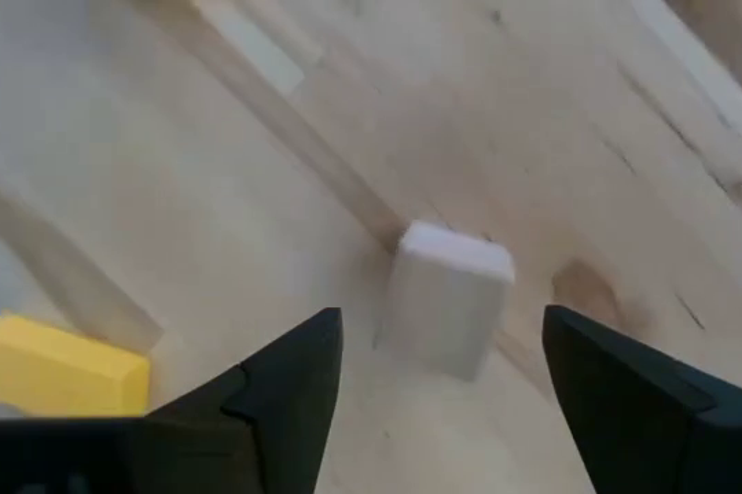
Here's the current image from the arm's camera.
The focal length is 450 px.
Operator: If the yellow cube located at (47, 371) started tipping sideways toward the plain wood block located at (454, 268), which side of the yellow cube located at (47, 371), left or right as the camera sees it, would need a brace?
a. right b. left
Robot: a. right
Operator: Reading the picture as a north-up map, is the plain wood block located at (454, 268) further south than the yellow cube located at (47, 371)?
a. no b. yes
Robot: a. no
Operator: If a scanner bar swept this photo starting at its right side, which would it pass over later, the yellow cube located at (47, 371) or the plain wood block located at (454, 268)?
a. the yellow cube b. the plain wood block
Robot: a. the yellow cube
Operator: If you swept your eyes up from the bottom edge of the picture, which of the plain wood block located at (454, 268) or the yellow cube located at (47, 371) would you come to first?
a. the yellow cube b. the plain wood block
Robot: a. the yellow cube
